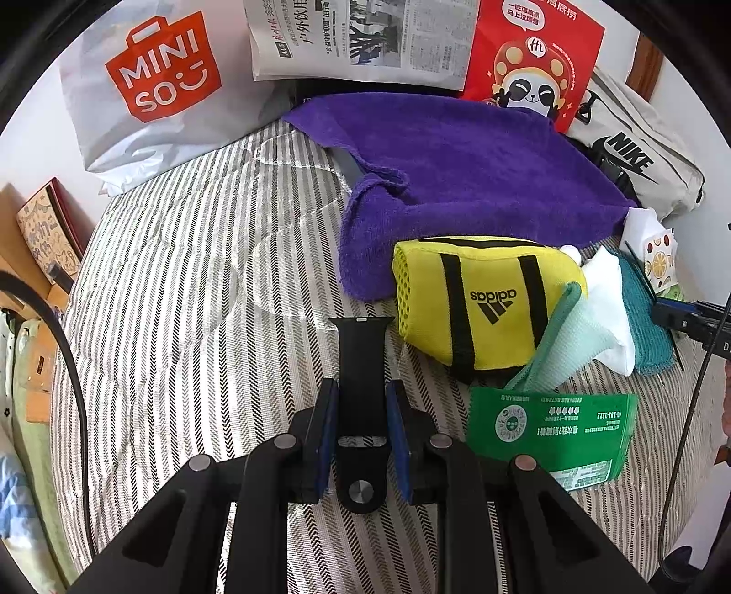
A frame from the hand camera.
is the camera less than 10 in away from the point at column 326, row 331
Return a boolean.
True

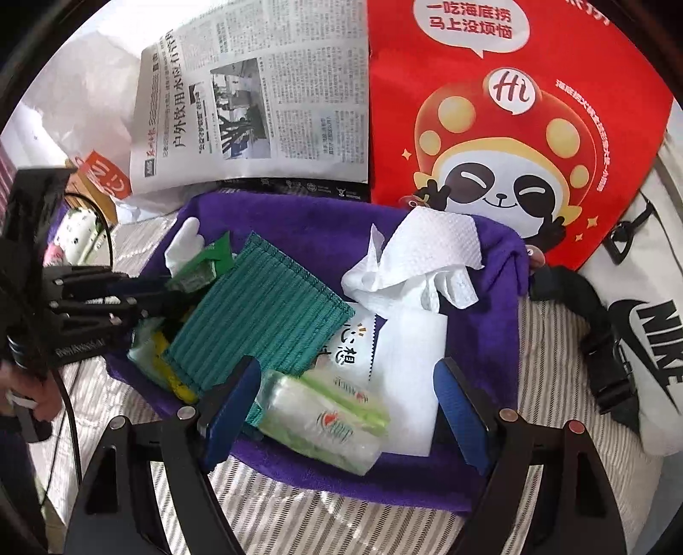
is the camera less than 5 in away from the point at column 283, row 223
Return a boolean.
False

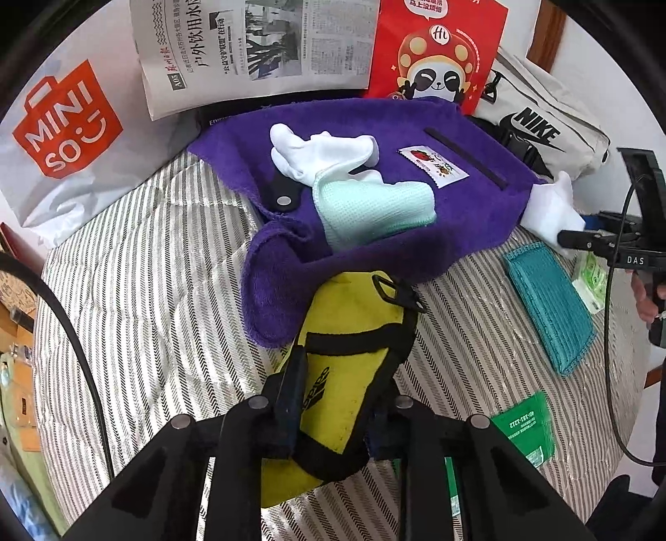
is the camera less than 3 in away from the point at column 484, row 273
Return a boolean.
False

